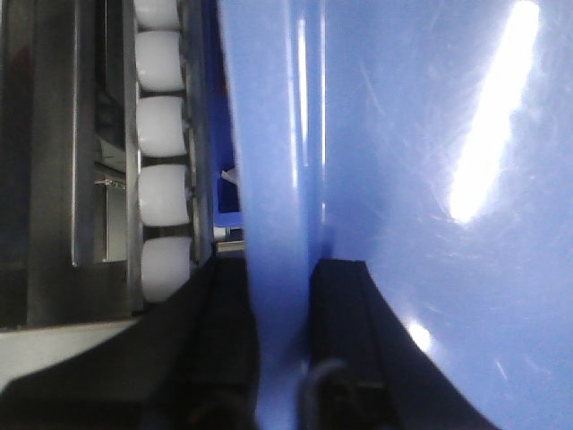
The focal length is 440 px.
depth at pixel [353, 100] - 5.1 inches
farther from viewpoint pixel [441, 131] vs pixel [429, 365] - pixel [441, 131]
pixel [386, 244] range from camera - 5.5 inches
